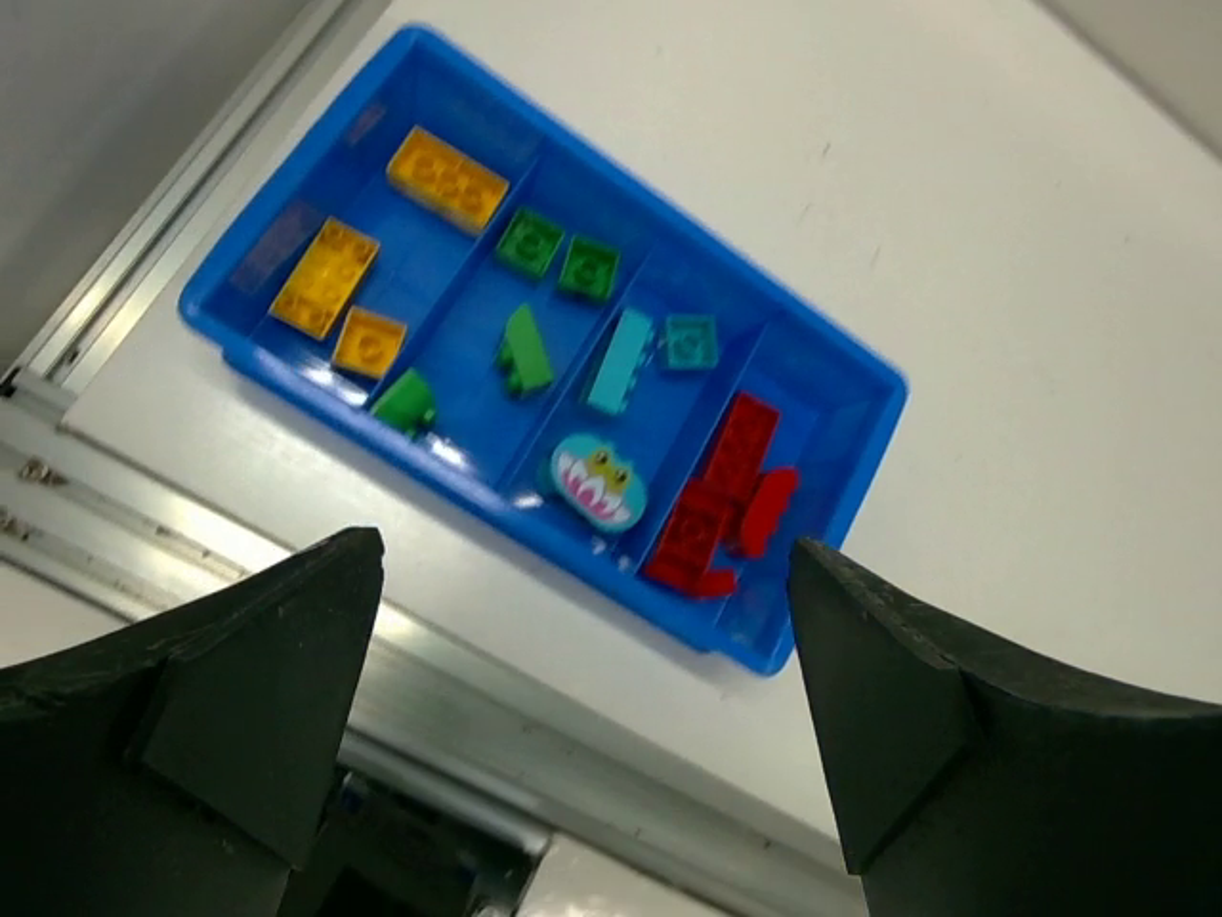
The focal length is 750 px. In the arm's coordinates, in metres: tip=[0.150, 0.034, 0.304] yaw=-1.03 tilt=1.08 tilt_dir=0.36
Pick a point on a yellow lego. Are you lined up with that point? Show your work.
Yellow lego: at (426, 170)
Going straight down, the gripper lands at: (440, 577)
Error right in the image ≈ -0.022 m
Error up in the image ≈ 0.236 m
Image right, in the arm's axes = (cos(yaw), sin(yaw)) = (cos(-1.03), sin(-1.03)) = (0.515, -0.857)
Image up, in the arm's axes = (-sin(yaw), cos(yaw)) = (0.857, 0.515)
Move = error right × image right + error up × image up = -0.022 × (0.515, -0.857) + 0.236 × (0.857, 0.515) = (0.191, 0.140) m
New position = tip + move = (0.150, 0.034) + (0.191, 0.140) = (0.341, 0.174) m
Distance to move = √(0.191² + 0.140²) = 0.237 m
Lined up (within 0.02 m)? 0.237 ≥ 0.02, so no
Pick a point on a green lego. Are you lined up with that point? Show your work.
Green lego: at (527, 247)
Going straight down, the gripper lands at: (440, 577)
Error right in the image ≈ 0.040 m
Error up in the image ≈ 0.197 m
Image right, in the arm's axes = (cos(yaw), sin(yaw)) = (cos(-1.03), sin(-1.03)) = (0.515, -0.857)
Image up, in the arm's axes = (-sin(yaw), cos(yaw)) = (0.857, 0.515)
Move = error right × image right + error up × image up = 0.040 × (0.515, -0.857) + 0.197 × (0.857, 0.515) = (0.189, 0.067) m
New position = tip + move = (0.150, 0.034) + (0.189, 0.067) = (0.339, 0.101) m
Distance to move = √(0.189² + 0.067²) = 0.201 m
Lined up (within 0.02 m)? 0.201 ≥ 0.02, so no
